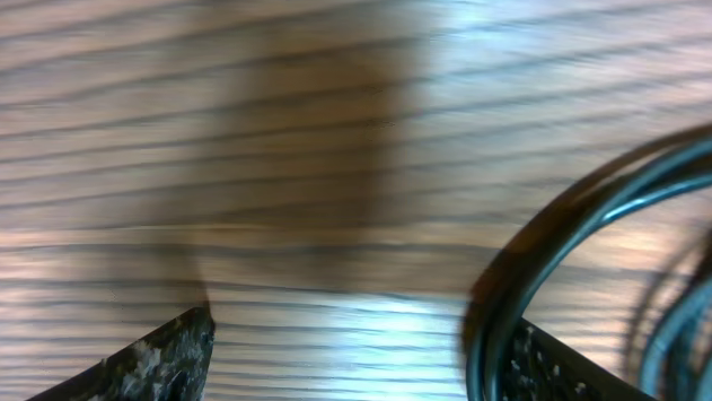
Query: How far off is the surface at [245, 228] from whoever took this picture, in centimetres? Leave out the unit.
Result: 8.8
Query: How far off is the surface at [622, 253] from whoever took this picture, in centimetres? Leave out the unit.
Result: 8.9
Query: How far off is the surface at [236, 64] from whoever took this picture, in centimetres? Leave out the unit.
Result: 7.6
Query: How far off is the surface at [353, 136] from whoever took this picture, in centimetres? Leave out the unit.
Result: 8.1
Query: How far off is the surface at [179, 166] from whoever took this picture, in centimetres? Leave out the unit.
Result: 8.3
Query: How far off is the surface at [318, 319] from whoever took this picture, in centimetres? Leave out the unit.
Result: 9.6
